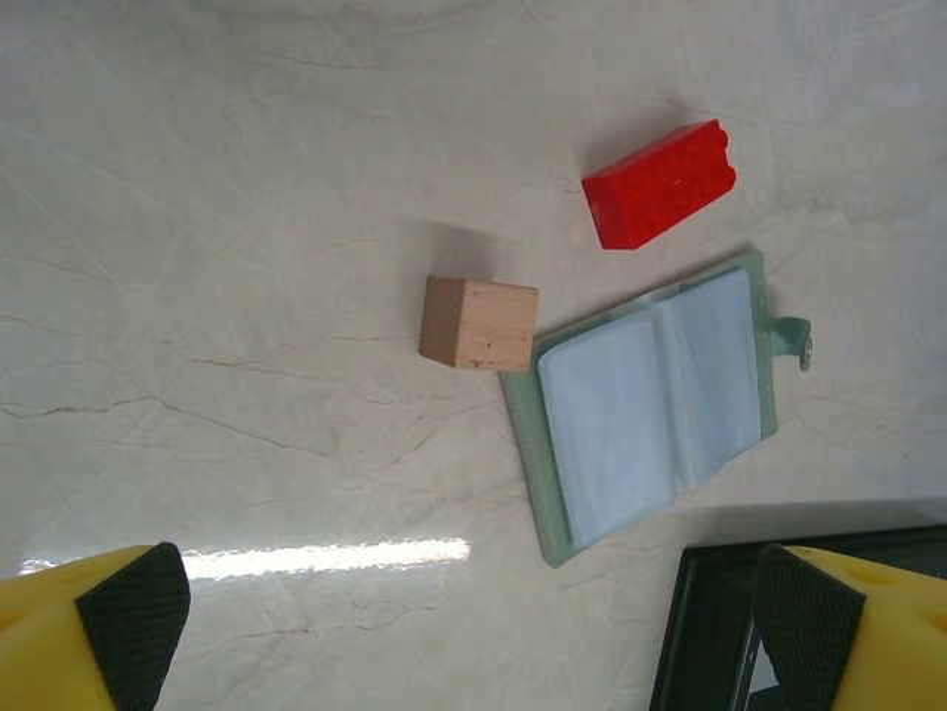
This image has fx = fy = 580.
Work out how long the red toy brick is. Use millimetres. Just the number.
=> 64
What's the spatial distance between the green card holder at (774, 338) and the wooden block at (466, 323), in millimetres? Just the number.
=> 204
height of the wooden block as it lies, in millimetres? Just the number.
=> 30
